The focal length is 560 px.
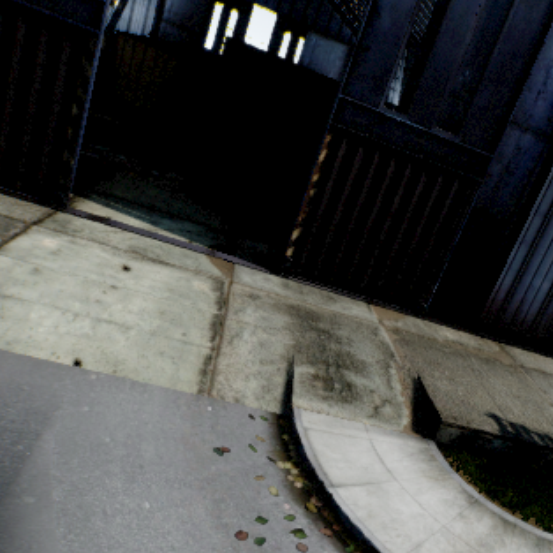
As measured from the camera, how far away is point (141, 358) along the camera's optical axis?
1071cm

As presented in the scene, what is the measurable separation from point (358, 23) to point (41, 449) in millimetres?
55113

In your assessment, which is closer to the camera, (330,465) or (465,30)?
(330,465)

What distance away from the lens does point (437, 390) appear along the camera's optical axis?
1206 centimetres

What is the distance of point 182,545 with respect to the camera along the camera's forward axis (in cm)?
706

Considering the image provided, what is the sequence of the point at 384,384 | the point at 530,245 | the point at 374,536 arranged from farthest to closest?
the point at 530,245 → the point at 384,384 → the point at 374,536

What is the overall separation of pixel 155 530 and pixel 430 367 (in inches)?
317

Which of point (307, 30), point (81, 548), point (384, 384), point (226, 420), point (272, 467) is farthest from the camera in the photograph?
point (307, 30)

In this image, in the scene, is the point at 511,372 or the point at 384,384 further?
the point at 511,372

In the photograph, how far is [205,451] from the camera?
8924 millimetres

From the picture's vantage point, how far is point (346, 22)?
5750cm

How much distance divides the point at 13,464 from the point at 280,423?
436cm

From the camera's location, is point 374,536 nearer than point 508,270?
Yes

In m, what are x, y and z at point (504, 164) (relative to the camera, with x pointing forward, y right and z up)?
(15.40, 6.50, 3.11)

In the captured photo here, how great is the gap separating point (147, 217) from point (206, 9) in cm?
4641

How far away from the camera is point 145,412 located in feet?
31.0

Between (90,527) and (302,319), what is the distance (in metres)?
7.39

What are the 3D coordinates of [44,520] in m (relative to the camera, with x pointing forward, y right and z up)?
(6.91, -2.68, -2.91)

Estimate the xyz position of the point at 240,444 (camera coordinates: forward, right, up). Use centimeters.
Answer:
(935, -54, -283)

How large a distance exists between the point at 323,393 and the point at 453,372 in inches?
160

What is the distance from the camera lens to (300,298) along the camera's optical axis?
14852 millimetres

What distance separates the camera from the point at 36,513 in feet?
22.9

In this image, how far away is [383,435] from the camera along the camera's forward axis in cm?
1052
